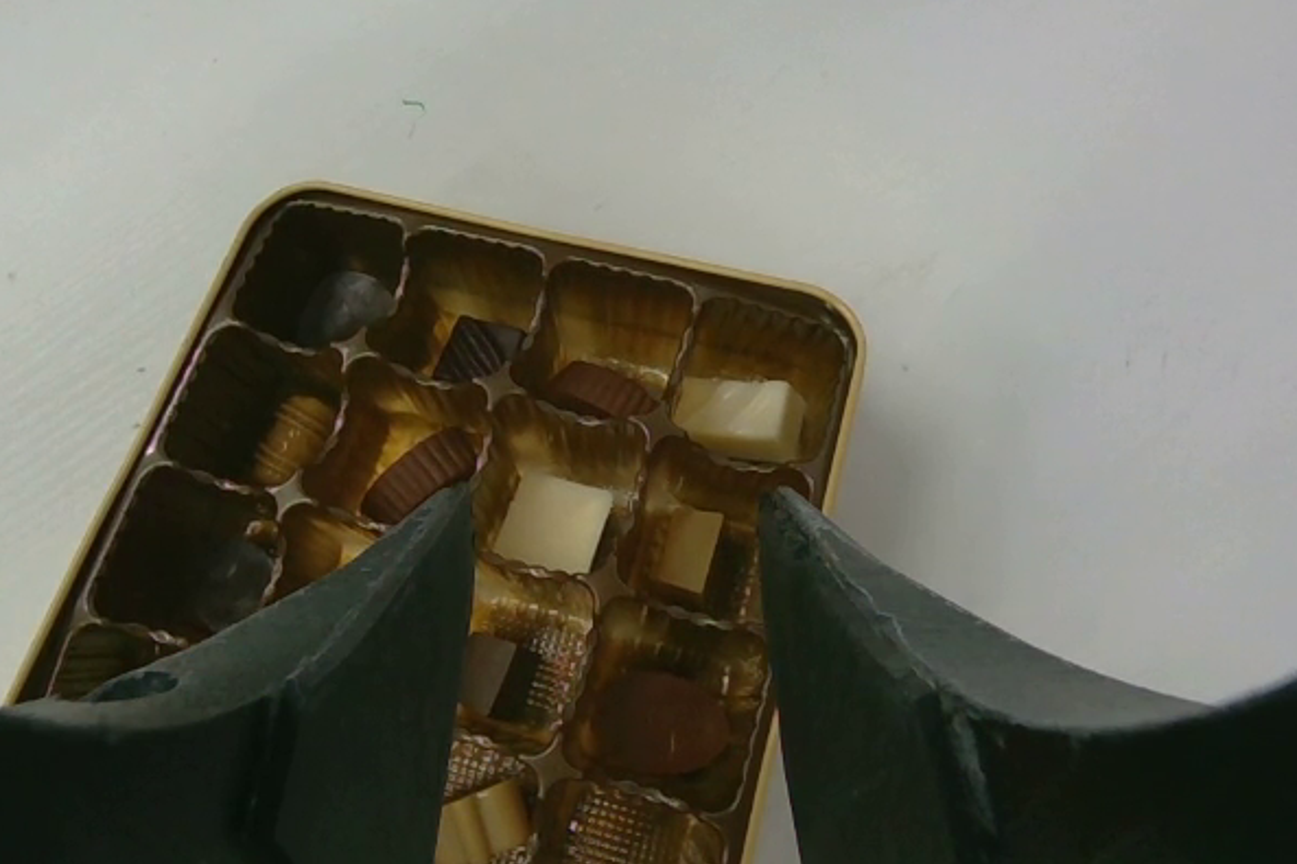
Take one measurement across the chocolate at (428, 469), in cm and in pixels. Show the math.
Real size ≈ 3.5 cm
Endpoints: (362, 511), (471, 442)
Size in the image = √((471 - 362)² + (511 - 442)²) = 129 px
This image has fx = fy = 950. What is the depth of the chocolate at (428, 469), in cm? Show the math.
Depth = focal length · real size / size in the image = 950 · 3.5 / 129 = 25.8 cm
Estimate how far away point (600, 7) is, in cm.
36.6
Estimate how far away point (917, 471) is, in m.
0.29
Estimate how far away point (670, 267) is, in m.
0.25
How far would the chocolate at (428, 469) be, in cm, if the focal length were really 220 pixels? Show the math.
Depth = focal length · real size / size in the image = 220 · 3.5 / 129 = 6.0 cm
